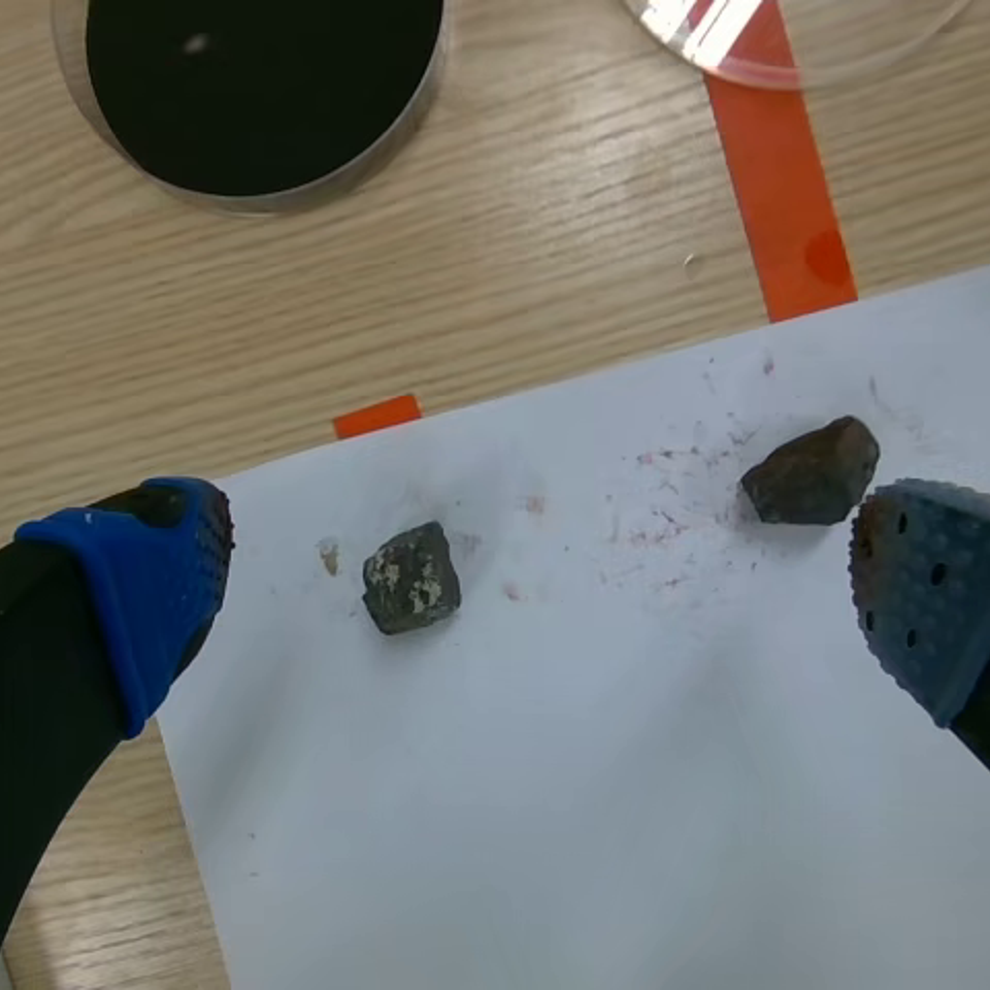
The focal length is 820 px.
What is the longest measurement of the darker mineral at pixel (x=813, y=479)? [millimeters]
The estimated length of the darker mineral at pixel (x=813, y=479) is 28 millimeters.
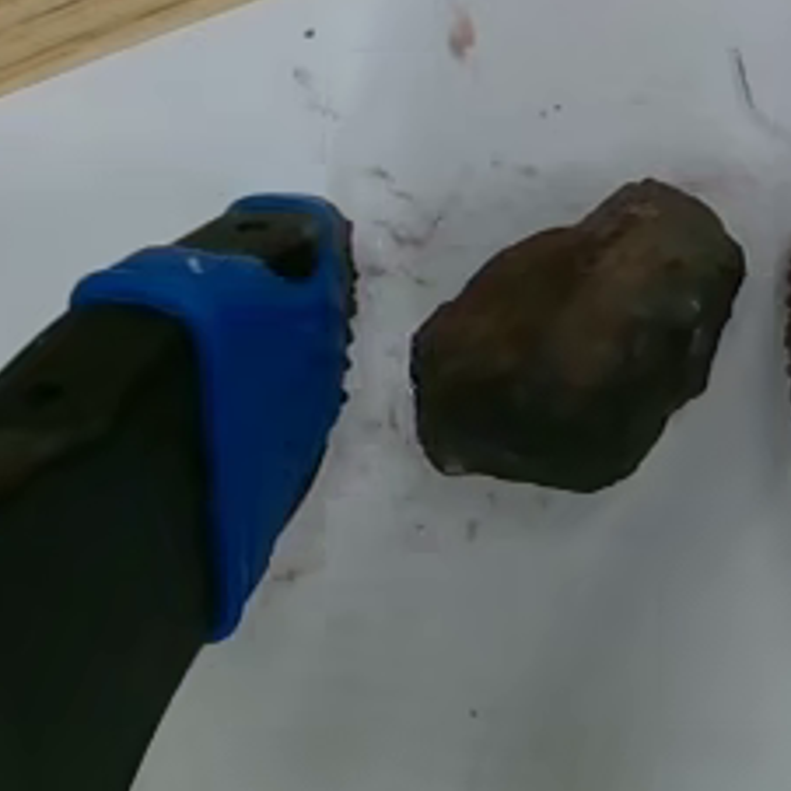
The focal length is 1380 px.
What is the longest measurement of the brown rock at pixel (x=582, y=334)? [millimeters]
The estimated length of the brown rock at pixel (x=582, y=334) is 30 millimeters.
